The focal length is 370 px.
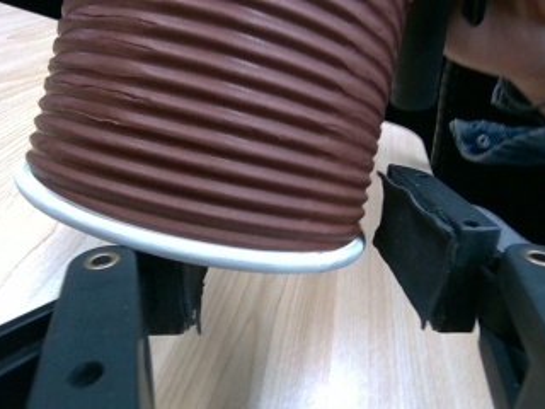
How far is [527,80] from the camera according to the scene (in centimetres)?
19.3

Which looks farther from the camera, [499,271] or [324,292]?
[324,292]

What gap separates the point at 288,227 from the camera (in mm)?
81

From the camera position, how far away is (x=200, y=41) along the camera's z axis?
64 mm

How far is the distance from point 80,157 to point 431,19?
0.509ft

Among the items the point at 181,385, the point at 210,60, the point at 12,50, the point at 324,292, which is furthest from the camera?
the point at 12,50

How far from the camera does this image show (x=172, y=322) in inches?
3.28

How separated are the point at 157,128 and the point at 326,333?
5.51 inches

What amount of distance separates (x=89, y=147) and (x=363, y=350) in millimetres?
151

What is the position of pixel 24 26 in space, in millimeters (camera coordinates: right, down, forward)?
(-253, -182, 375)

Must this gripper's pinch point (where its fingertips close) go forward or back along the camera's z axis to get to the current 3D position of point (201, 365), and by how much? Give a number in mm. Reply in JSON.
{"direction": "forward", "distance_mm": 36}

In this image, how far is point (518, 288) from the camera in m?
0.064

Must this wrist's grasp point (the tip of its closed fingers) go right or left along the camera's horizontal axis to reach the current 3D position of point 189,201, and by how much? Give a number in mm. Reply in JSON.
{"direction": "left", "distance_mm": 25}

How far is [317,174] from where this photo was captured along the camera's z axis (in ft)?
0.247

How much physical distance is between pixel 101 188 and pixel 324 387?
5.09 inches

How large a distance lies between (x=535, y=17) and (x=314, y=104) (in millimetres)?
163

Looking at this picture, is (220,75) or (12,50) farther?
(12,50)

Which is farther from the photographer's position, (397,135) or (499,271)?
(397,135)

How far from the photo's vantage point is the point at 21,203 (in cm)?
19.5

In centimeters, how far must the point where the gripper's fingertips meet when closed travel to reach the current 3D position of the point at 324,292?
9.1

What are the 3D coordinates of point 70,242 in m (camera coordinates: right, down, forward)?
(-0.100, 0.019, 0.183)

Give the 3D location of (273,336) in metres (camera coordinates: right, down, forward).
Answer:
(0.000, 0.060, 0.167)

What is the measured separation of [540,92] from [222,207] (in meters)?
0.212

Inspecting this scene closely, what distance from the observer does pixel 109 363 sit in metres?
0.050

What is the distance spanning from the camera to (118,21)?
0.066 m

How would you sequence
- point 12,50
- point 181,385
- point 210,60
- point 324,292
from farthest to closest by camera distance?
point 12,50
point 324,292
point 181,385
point 210,60

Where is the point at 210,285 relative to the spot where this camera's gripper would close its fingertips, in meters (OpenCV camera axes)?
(-0.040, 0.032, 0.067)
